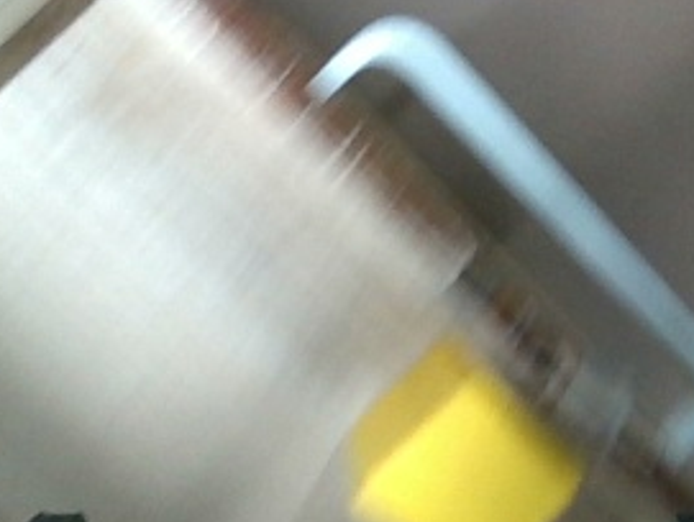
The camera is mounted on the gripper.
**Question:** Quick one: depth of the point at (116,423)?
**Answer:** 12.8 inches

**Question:** Does this frame include the pale tray floor?
**Answer:** yes

**Question:** Find the block. Give the pixel, then the depth in inches.
**Answer:** (462,474), 11.5 inches

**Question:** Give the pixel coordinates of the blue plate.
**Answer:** This photo doesn't show any blue plate.

**Question:** Between the point at (572,57) and the point at (3,316), what's the distance?
**Answer:** 10.2 inches

